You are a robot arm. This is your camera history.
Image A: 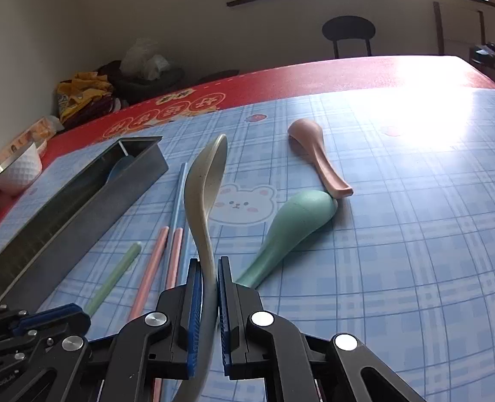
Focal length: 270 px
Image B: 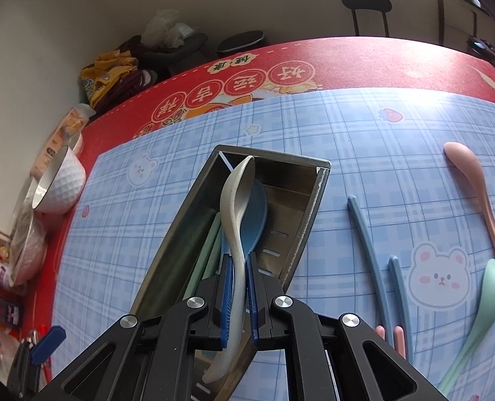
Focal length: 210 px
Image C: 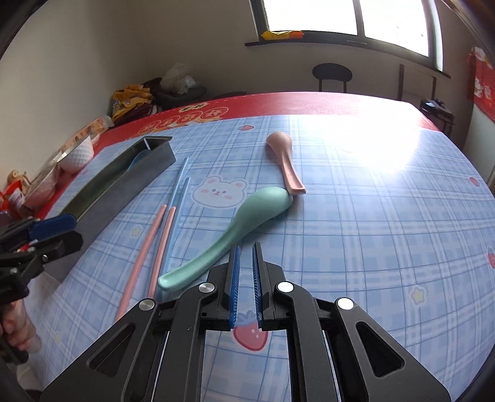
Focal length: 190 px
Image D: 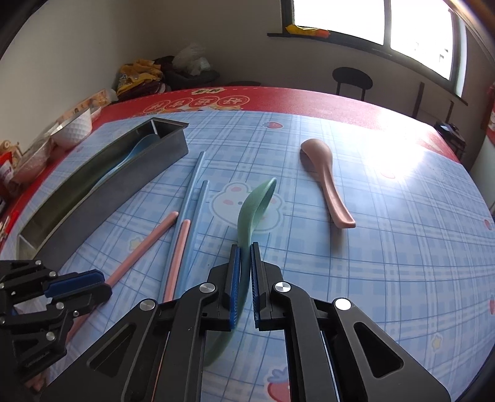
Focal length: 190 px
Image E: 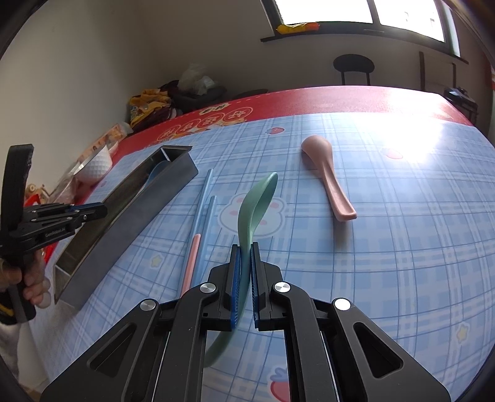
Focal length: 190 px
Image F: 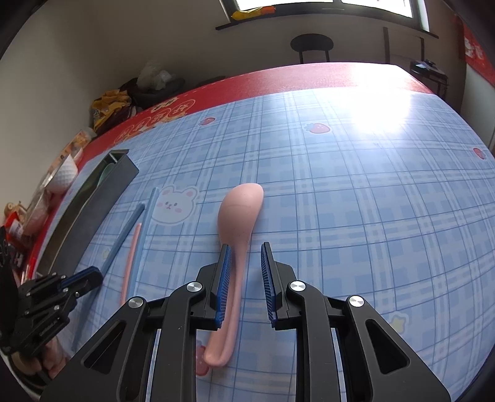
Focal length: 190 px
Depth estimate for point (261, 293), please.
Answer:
4.6 inches.
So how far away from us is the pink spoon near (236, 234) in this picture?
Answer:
5.2 inches.
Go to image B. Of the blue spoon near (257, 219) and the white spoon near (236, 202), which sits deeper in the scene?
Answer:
The blue spoon.
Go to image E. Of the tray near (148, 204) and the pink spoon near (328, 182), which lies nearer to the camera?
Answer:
The pink spoon.
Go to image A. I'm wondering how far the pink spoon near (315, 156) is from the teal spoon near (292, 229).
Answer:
3.8 inches.
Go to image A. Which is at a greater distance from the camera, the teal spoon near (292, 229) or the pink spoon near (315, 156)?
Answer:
The pink spoon.
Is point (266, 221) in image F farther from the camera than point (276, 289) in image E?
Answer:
Yes.
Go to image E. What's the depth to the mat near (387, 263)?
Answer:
4.2 inches.
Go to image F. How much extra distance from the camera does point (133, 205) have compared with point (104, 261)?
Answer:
1.6 inches.
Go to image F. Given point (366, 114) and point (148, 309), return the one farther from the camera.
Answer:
Point (366, 114).
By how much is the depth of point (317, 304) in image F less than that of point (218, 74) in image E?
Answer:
38.9 inches.
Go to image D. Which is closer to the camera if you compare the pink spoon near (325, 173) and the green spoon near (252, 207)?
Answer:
The green spoon.
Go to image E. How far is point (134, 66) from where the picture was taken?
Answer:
33.7 inches.
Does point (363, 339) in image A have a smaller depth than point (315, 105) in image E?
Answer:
Yes.
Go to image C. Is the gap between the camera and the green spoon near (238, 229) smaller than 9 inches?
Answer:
Yes.
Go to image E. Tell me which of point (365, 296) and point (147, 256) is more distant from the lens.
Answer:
Point (147, 256).
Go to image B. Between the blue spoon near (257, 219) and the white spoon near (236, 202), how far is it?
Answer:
1.6 inches.
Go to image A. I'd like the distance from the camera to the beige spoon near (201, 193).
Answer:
4.9 inches.
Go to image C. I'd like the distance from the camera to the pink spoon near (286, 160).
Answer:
8.8 inches.
